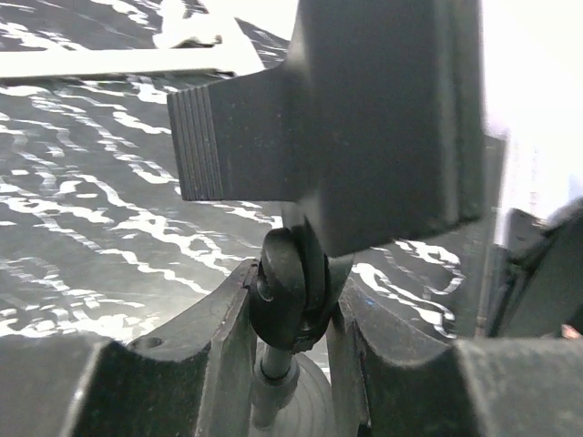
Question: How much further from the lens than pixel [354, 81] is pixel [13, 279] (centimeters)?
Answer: Around 25.3 cm.

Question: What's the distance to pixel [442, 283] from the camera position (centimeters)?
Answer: Around 40.9 cm.

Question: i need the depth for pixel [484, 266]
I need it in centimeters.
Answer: Around 43.5 cm.

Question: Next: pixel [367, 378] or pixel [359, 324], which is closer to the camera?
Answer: Pixel [367, 378].

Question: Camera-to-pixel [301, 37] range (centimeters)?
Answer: Around 7.2 cm.

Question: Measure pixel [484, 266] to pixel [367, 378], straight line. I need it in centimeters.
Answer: Around 42.4 cm.

